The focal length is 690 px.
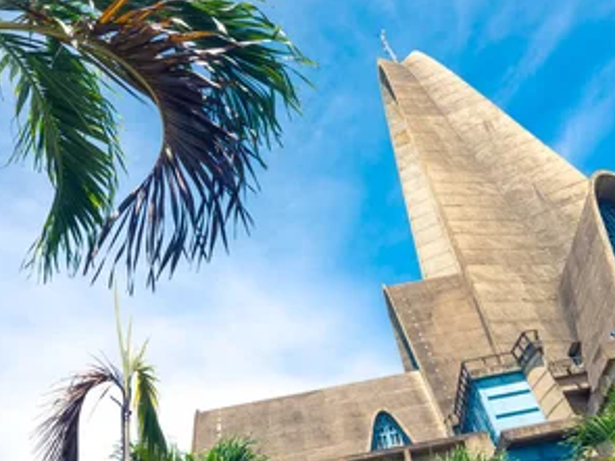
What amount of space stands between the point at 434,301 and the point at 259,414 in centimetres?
1020

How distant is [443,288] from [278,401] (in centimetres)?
994

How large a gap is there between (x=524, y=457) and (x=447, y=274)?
21110mm

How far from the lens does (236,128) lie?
17.2 feet

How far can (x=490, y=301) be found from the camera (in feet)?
107

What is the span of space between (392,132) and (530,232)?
16.1m

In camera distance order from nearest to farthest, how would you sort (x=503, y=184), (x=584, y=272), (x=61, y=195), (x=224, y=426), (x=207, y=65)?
(x=207, y=65), (x=61, y=195), (x=584, y=272), (x=224, y=426), (x=503, y=184)

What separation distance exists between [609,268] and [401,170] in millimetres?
26378

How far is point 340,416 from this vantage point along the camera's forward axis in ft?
101

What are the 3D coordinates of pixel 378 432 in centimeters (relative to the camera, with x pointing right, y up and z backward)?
(293, -839, -3000)

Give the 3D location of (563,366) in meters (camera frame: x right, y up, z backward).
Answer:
(7.71, -4.03, -21.69)

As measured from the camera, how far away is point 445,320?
112ft

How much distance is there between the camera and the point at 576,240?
85.7 feet

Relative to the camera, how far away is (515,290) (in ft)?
110

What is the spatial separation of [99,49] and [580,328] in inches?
929

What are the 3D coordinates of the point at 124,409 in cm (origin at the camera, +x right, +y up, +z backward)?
(-196, -189, -747)

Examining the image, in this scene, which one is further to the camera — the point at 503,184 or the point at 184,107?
the point at 503,184

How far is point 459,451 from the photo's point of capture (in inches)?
373

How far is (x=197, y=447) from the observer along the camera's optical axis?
30.4m

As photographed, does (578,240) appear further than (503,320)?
No

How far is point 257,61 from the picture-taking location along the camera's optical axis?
523 centimetres

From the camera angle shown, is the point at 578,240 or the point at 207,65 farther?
the point at 578,240

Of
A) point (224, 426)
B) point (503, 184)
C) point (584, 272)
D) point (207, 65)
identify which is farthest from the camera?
point (503, 184)
